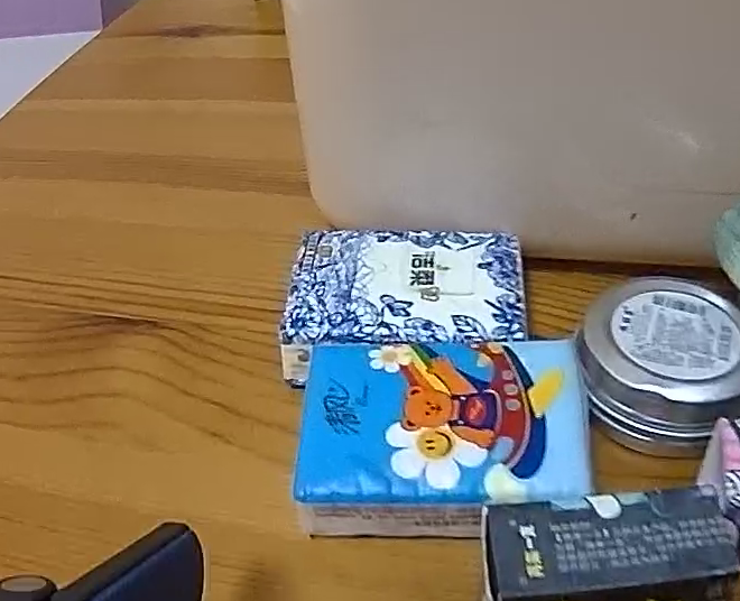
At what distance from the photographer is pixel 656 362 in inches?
7.73

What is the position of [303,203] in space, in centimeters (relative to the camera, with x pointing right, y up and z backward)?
(-2.4, 3.5, -29.8)

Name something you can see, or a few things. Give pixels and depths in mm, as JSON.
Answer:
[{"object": "wooden table", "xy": [33, 331], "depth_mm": 251}, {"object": "small black box", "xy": [609, 570], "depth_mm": 150}, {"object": "patterned tissue pack", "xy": [408, 288], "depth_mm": 220}, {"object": "round tin", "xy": [671, 366], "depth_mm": 195}, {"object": "blue tissue pack", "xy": [438, 438], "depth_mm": 181}, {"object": "beige bin", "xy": [705, 52], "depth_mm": 193}]

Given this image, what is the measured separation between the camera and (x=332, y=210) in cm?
26.0

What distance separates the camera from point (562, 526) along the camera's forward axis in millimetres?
158

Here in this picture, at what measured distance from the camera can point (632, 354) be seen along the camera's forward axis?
0.656 ft

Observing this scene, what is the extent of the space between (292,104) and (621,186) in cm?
18.0

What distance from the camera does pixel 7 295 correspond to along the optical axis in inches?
10.53

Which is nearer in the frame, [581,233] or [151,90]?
[581,233]

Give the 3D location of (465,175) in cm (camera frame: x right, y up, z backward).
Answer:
(2.7, 3.6, -23.5)

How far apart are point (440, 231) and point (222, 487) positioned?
0.096 metres

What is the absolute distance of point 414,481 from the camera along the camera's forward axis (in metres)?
0.173

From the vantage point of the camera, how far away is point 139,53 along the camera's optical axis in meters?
0.424

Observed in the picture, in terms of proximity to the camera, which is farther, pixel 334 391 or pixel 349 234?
pixel 349 234

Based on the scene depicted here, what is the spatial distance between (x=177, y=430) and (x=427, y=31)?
4.79 inches

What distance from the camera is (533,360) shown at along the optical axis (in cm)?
19.6

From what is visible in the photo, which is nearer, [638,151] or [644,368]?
[644,368]

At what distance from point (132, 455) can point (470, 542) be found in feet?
0.296
